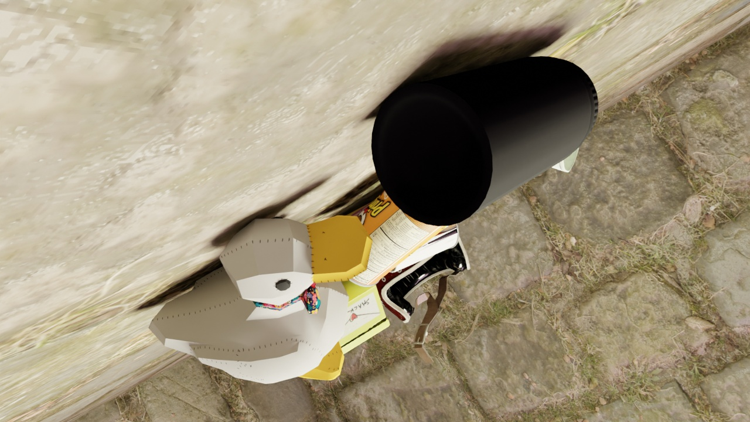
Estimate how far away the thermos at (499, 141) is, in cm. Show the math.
Edge pixels: (373, 164), (597, 111)
Physical size parallel to the image plane ≈ 16.5 cm
Size in the image = √((597 − 373)² + (164 − 111)²) = 230 px
Focal length ≈ 540 px
Depth = focal length × physical size ÷ size in the image = 540 × 16.5 ÷ 230 = 38.7 cm
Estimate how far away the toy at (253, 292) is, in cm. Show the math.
Edge pixels: (150, 322), (347, 322)
Physical size parallel to the image plane ≈ 19.6 cm
Size in the image = 347 − 150 = 197 px
Depth = focal length × physical size ÷ size in the image = 540 × 19.6 ÷ 197 = 53.7 cm
